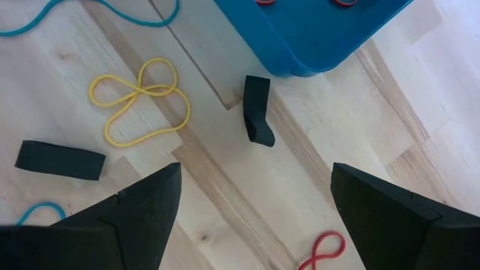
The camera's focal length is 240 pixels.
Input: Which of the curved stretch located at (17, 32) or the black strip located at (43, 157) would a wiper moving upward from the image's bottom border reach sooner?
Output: the black strip
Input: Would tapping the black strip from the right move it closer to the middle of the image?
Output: no
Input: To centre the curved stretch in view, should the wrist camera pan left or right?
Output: left
